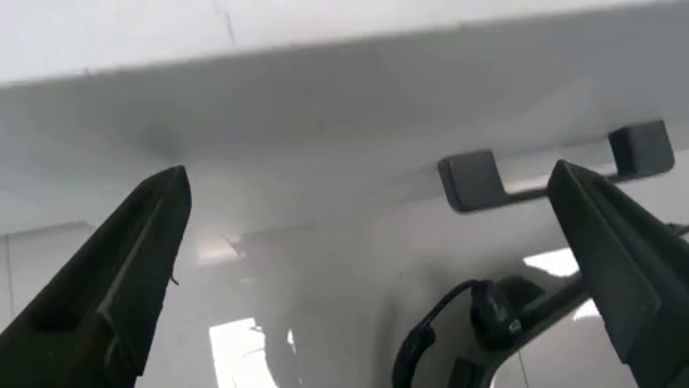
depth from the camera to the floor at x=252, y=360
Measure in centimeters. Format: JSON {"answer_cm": 59.3}
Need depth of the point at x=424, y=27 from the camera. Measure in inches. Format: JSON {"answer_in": 3.6}
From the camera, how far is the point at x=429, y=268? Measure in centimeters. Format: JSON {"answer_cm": 64.4}
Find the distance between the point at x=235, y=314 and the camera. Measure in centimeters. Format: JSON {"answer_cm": 60.4}
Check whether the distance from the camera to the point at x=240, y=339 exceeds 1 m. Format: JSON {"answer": false}
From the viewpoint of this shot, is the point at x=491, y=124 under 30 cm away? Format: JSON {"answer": true}
